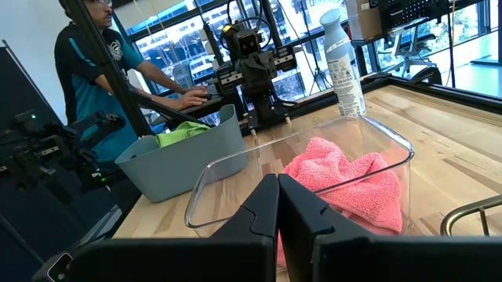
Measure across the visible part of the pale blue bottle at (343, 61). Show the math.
Actual span ≈ 5.6 cm
Endpoints: (328, 65), (354, 60)
Span in pixels = √((354 - 328)² + (65 - 60)²) = 26 px
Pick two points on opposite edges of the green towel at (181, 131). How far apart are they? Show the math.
Actual span ≈ 11.2 cm
Endpoints: (157, 140), (200, 124)
Span in pixels = √((200 - 157)² + (140 - 124)²) = 46 px
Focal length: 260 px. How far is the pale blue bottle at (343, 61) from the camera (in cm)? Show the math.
Depth = focal length × actual span / span in pixels = 260 × 5.6 / 26 = 56.0 cm
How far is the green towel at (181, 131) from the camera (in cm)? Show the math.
Depth = focal length × actual span / span in pixels = 260 × 11.2 / 46 = 63.3 cm
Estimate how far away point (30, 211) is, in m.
1.989
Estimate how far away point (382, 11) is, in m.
2.126
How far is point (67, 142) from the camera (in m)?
0.745
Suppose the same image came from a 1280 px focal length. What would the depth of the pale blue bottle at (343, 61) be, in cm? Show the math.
Depth = focal length × actual span / span in pixels = 1280 × 5.6 / 26 = 275.7 cm
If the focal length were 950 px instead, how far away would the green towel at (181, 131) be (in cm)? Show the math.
Depth = focal length × actual span / span in pixels = 950 × 11.2 / 46 = 231.3 cm
